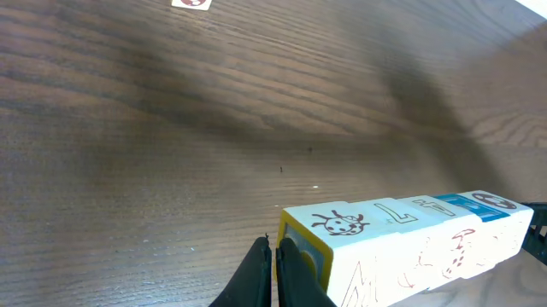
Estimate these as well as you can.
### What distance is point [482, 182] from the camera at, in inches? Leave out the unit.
16

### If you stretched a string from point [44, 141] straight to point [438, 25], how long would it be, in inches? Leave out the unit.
20

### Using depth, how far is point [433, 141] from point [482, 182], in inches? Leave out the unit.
5

